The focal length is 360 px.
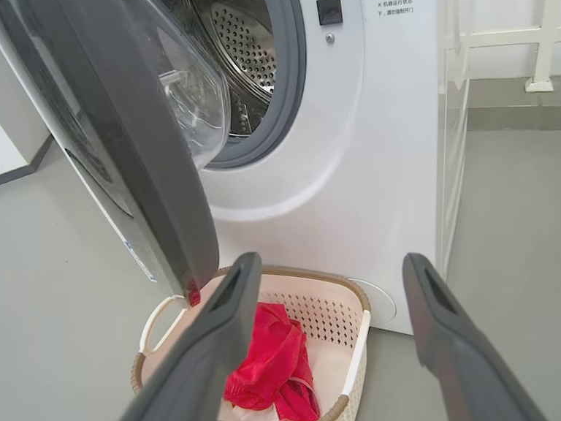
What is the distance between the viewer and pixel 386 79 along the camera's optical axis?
0.314 m

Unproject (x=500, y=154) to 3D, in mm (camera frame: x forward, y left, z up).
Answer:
(854, -553, 142)

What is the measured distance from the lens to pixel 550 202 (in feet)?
2.259

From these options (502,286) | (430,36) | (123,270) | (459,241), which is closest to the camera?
(430,36)

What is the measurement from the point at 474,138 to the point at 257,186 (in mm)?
737

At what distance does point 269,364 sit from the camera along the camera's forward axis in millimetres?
438

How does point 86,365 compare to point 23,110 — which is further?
point 23,110

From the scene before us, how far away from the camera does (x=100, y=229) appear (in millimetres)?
1067

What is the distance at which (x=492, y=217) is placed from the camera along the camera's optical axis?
0.695 metres

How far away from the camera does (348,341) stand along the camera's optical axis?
0.538 meters

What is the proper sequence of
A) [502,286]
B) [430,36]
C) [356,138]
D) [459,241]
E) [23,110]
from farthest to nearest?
[23,110] → [459,241] → [502,286] → [356,138] → [430,36]

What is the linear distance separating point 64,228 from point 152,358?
80.6cm

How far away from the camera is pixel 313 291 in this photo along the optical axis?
0.533 m

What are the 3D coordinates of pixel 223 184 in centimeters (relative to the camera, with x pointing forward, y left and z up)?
(53.3, 8.3, 3.8)

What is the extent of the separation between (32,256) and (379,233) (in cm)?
101.0

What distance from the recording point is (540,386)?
1.420 feet

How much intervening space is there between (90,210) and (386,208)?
104.0 centimetres

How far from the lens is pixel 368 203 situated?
0.410 m

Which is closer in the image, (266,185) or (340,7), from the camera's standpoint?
(340,7)

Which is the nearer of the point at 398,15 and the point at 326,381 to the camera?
the point at 398,15

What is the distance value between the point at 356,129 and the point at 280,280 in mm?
280

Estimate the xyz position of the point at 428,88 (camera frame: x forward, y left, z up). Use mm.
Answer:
(300, -128, 107)

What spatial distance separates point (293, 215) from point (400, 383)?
0.923 feet
